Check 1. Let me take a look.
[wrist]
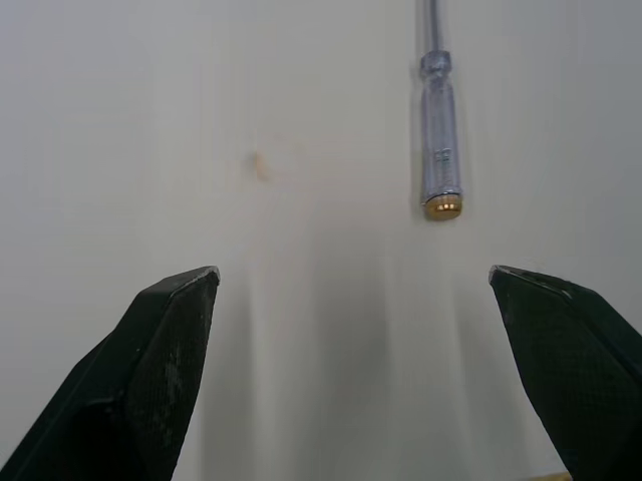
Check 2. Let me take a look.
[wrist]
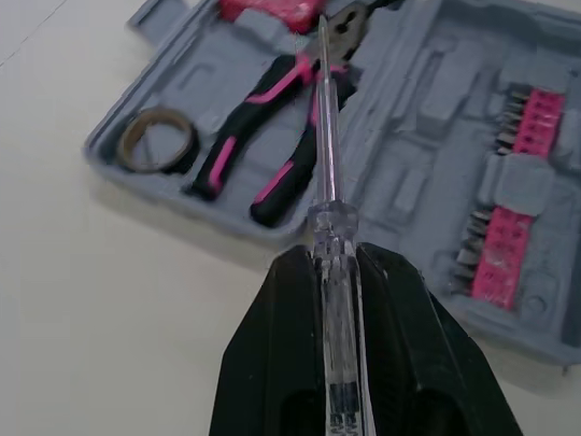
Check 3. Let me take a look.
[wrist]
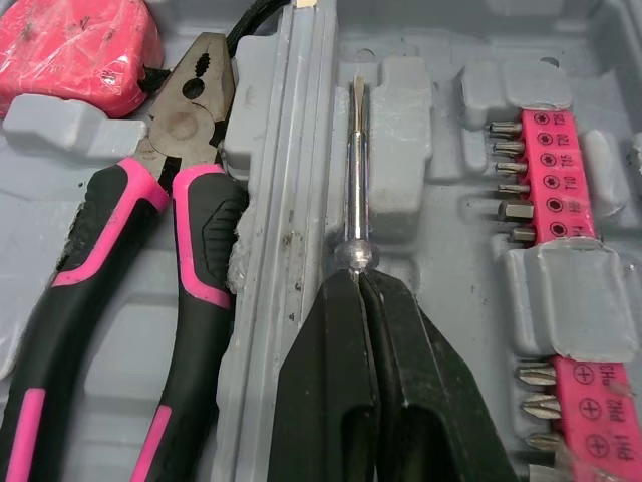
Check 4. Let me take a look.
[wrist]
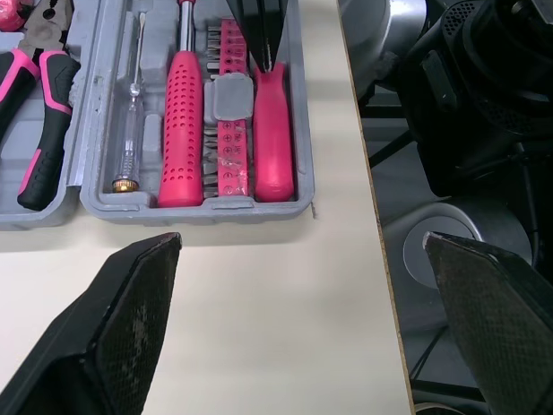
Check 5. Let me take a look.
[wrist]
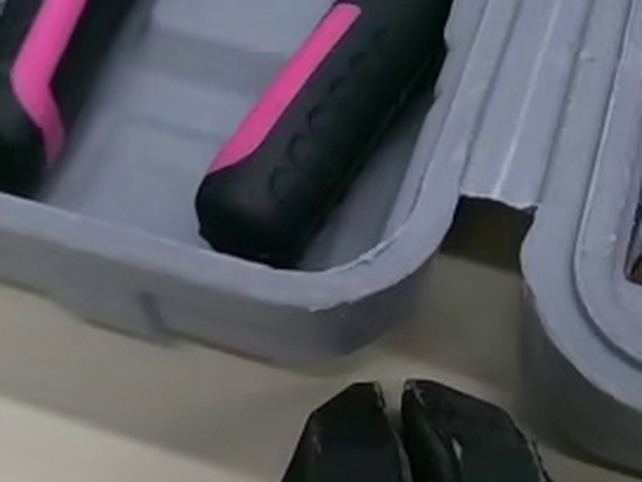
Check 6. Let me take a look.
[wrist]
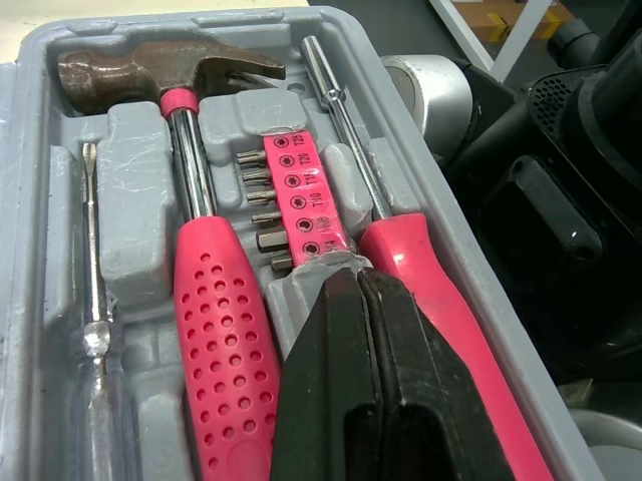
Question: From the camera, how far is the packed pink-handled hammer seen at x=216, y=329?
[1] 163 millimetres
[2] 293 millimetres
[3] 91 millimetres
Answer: [3]

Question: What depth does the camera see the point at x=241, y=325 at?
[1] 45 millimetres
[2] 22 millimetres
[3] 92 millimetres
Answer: [3]

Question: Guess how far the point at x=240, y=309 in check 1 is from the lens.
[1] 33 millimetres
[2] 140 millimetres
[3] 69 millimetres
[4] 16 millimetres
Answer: [2]

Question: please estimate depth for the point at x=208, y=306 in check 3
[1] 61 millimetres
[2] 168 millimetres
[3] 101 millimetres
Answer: [3]

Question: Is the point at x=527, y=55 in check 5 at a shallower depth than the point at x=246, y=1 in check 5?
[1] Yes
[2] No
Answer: [1]

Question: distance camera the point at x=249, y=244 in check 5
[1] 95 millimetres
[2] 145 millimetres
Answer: [1]

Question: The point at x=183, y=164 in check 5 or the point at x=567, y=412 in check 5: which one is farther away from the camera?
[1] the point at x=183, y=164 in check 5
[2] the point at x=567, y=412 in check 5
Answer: [1]

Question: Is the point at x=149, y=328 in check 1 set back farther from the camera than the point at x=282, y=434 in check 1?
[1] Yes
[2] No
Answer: [2]

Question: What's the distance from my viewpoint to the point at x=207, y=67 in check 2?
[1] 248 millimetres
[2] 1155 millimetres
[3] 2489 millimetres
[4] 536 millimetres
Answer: [1]

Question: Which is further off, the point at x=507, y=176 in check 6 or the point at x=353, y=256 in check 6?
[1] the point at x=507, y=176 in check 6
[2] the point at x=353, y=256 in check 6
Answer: [1]

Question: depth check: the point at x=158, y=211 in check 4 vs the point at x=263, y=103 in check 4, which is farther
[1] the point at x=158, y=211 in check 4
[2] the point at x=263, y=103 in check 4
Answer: [2]

